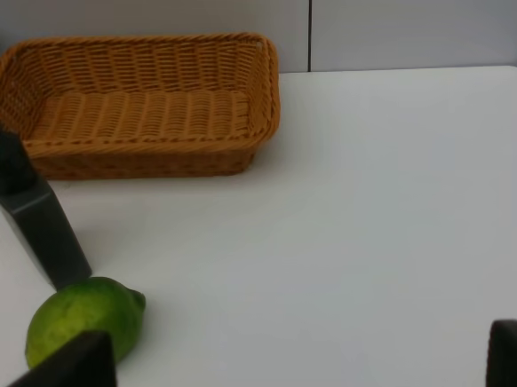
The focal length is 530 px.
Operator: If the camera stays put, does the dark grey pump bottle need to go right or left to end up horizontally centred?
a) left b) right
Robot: b
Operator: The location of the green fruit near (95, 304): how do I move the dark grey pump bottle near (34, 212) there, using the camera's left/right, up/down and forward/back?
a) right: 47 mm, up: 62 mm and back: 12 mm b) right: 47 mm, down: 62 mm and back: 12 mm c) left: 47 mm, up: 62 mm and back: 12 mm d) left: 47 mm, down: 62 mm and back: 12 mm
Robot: b
